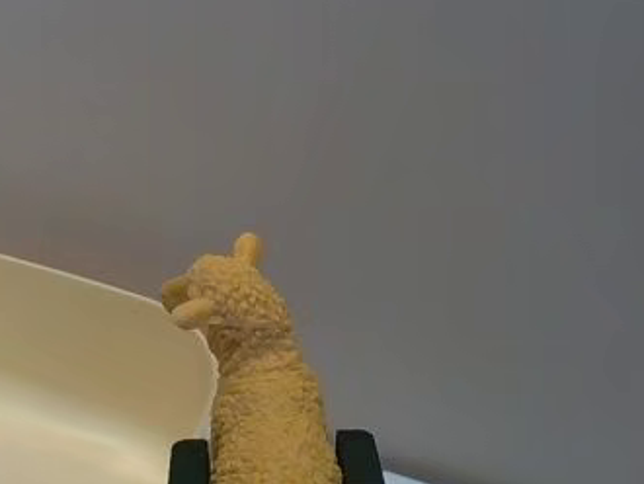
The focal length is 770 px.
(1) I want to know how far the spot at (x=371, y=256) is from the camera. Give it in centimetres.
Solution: 31.8cm
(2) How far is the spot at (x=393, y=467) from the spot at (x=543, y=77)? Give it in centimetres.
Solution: 20.4cm
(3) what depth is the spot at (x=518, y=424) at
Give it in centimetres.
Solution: 34.8cm
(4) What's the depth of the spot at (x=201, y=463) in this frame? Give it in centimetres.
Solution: 15.6cm
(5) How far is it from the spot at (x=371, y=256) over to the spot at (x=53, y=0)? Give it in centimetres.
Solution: 15.8cm
